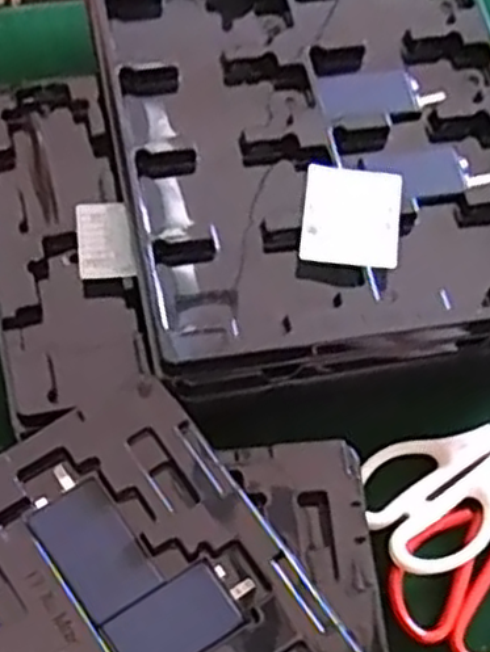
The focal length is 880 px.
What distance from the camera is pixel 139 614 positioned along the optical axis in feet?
1.30

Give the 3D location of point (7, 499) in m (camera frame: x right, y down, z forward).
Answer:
(-0.115, 0.083, 0.414)

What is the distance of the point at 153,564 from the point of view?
407mm

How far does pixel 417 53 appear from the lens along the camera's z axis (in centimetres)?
58.3

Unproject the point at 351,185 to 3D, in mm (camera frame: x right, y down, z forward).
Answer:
(57, -72, 508)

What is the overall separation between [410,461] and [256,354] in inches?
4.72

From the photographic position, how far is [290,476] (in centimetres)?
44.0

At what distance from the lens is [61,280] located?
20.92 inches

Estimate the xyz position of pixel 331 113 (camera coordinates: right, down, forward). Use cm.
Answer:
(4.9, -11.7, 54.6)

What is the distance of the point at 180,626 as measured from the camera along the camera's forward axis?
0.39 m

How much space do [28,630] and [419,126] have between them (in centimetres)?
36.4

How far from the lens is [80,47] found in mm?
649

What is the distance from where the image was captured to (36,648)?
376mm

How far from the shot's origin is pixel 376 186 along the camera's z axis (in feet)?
1.67
